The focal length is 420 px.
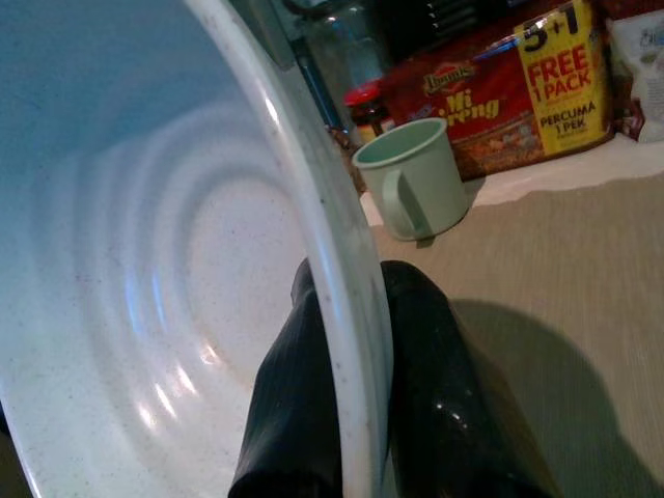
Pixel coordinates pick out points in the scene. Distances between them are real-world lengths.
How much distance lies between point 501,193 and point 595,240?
109 mm

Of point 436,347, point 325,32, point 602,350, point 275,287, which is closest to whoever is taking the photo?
point 436,347

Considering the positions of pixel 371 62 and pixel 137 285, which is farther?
pixel 371 62

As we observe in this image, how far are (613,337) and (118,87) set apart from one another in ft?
0.781

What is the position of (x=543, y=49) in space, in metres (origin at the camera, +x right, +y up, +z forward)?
(0.167, 0.154, 0.335)

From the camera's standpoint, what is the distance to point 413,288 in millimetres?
74

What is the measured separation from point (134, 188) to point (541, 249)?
25.5 centimetres

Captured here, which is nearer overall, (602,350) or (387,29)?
(602,350)

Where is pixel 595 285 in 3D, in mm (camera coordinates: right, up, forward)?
(150, -24, 242)

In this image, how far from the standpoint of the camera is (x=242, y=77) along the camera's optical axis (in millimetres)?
55

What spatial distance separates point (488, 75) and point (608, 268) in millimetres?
196

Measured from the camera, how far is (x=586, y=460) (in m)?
0.172

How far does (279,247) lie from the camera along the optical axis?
4.76 inches

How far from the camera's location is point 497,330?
0.808 ft

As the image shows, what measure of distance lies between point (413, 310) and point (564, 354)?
18.5cm

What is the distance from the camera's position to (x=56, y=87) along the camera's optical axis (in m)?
0.127

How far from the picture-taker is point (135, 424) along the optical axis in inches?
6.28

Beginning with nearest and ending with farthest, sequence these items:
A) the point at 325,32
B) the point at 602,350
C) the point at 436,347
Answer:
the point at 436,347
the point at 602,350
the point at 325,32

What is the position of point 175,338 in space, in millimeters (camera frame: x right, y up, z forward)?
(-59, -36, 160)

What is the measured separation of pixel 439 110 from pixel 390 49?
0.173 m

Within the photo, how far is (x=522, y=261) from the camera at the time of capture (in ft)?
0.937

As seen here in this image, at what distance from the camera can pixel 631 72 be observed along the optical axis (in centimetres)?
31.7

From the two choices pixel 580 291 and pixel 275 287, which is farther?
pixel 580 291
